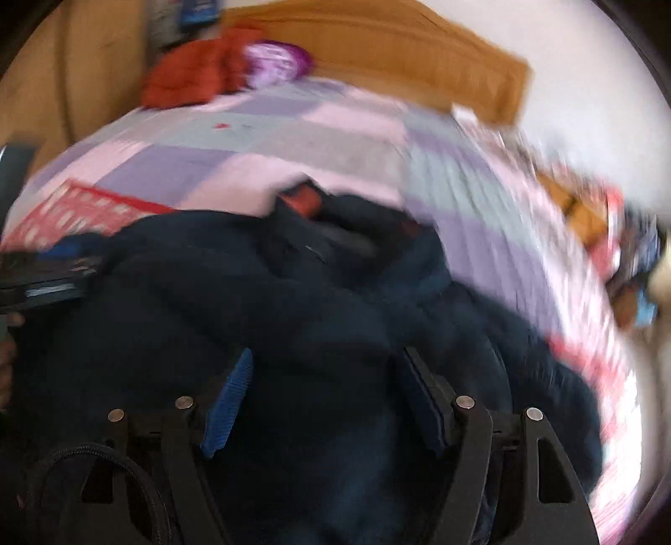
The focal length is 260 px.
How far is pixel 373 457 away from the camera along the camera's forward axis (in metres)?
0.09

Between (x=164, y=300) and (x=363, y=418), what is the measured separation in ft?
0.46

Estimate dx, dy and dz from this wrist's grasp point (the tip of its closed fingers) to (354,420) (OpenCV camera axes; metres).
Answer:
(0.010, 0.024, -0.026)

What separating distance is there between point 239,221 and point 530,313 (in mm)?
385

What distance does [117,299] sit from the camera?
0.14 metres

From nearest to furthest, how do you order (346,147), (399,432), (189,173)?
1. (399,432)
2. (189,173)
3. (346,147)

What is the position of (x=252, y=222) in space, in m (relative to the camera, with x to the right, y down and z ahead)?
(-0.076, -0.060, 0.243)

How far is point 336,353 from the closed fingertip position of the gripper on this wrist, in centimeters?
0.3

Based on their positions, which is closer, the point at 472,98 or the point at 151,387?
the point at 151,387

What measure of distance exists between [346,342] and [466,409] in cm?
7.7

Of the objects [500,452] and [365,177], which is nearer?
[500,452]

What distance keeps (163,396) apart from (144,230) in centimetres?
17.3

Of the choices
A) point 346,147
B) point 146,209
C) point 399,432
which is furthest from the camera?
point 346,147

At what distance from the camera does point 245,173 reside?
392mm

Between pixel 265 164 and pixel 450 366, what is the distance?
423 mm

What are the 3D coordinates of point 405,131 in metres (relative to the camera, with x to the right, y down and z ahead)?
(0.238, -0.475, 0.685)

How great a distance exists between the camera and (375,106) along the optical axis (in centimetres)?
88.9

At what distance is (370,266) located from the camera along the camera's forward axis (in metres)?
0.21

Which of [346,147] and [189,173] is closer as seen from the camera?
[189,173]

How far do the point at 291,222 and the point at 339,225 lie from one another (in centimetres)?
5.8

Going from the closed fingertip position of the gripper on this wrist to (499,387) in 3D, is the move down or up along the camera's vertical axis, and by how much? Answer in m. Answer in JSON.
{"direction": "down", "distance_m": 0.032}

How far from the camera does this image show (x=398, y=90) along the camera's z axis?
47.16 inches

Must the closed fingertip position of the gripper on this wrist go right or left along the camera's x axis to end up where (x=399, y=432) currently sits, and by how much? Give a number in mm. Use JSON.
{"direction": "right", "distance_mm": 31}

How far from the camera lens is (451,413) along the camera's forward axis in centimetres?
7.1

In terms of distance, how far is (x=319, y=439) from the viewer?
95 mm

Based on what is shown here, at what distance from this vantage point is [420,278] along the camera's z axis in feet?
0.67

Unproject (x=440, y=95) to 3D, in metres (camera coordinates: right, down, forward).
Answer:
(0.669, -1.130, 1.139)
